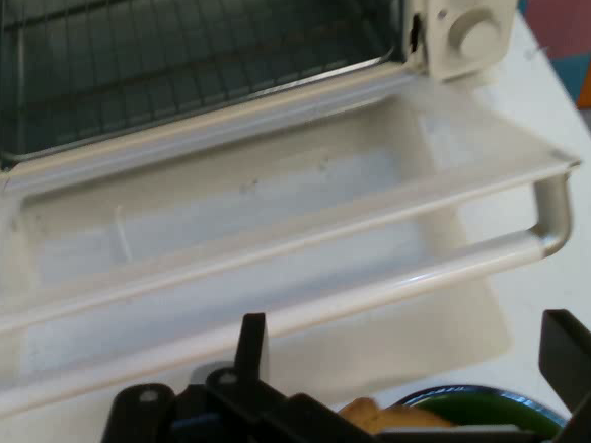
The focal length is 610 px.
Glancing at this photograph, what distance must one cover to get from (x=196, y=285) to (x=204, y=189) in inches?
4.00

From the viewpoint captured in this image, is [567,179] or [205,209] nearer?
[567,179]

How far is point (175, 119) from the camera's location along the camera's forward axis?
21.61 inches

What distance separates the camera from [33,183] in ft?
1.70

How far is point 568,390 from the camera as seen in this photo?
0.15m

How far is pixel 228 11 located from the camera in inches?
25.64

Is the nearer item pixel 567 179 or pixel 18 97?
pixel 567 179

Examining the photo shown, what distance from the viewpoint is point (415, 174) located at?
0.54 metres

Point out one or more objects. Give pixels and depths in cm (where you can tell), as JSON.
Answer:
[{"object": "wire rack", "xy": [166, 62]}, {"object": "green bowl", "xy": [501, 404], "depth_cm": 35.9}, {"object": "open door", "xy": [268, 234], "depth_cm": 34.9}, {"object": "toast", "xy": [369, 418], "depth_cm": 33.7}]

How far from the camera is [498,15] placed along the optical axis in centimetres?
50.2

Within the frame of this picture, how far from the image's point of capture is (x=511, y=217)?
1.645ft

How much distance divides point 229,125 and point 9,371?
26.0cm

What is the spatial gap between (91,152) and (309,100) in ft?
0.64

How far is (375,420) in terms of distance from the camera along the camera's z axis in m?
0.34

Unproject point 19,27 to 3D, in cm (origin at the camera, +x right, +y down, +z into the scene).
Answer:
(-30.9, -21.7, 69.0)

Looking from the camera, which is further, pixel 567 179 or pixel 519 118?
pixel 519 118

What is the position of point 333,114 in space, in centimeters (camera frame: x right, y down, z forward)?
(3.1, -9.0, 51.4)

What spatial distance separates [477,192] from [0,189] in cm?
39.7
